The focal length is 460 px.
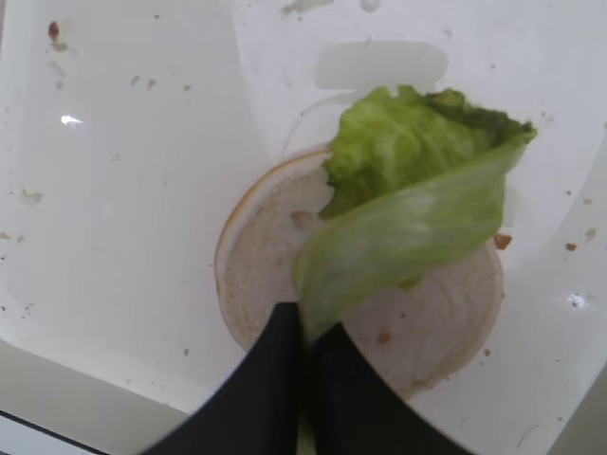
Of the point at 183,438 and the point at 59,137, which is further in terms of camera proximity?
the point at 59,137

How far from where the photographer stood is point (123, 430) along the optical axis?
184 mm

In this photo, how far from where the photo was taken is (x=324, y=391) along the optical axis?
81mm

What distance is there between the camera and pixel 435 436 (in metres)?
0.066

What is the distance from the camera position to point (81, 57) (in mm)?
157

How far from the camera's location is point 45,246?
0.182m

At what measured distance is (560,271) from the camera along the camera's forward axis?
0.499ft

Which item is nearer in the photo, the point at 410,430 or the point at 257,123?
the point at 410,430

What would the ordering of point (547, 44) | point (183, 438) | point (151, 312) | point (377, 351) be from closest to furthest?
point (183, 438) → point (547, 44) → point (377, 351) → point (151, 312)

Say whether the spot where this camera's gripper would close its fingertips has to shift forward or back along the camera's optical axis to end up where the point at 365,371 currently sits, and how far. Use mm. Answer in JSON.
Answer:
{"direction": "back", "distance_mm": 34}

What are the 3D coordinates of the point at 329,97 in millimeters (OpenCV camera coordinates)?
(7, -37, 147)

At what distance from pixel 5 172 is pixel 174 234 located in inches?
2.71

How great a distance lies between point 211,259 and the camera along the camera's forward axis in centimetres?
17.1

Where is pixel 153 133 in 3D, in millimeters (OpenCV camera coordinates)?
(-53, -28, 161)

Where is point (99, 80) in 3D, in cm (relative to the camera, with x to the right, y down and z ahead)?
(-7.0, -4.5, 15.8)

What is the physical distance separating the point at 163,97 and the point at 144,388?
0.120m

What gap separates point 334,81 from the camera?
146 mm

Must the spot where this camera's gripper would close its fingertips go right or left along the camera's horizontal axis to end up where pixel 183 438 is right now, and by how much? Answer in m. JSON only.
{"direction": "left", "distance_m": 0.017}

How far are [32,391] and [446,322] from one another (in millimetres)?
163

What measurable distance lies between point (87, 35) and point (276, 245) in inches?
3.69

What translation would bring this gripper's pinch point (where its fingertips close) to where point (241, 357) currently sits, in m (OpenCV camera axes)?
(-0.025, 0.024, 0.063)

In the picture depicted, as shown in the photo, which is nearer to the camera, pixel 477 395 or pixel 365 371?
pixel 365 371

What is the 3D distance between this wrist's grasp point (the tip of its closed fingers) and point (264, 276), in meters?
0.040

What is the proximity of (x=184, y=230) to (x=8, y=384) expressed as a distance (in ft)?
0.325

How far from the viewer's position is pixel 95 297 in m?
0.185

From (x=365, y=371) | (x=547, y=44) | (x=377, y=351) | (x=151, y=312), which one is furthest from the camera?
(x=151, y=312)

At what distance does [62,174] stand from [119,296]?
0.166 feet
